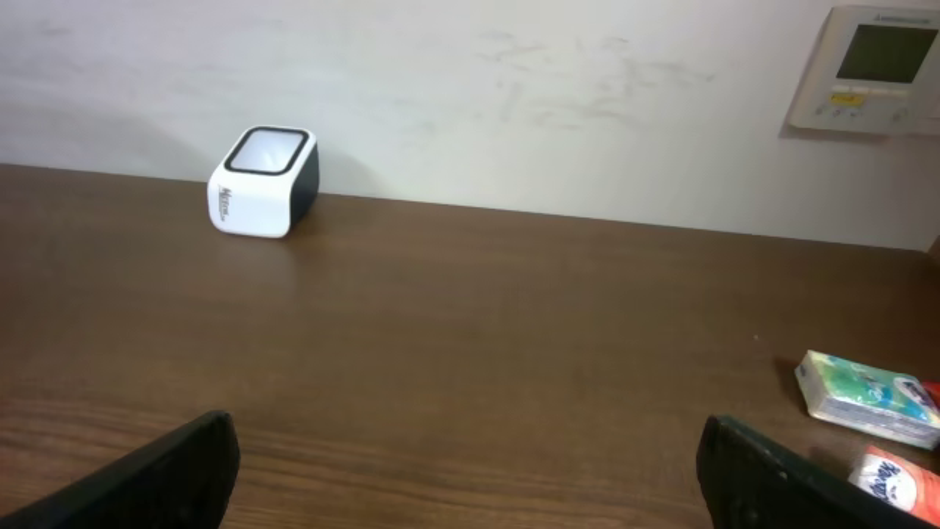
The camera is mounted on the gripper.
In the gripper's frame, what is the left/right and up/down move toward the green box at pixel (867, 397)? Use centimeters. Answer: The gripper should go 27.3 centimeters to the right and 14.7 centimeters down.
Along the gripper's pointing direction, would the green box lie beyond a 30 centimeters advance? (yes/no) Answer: No.
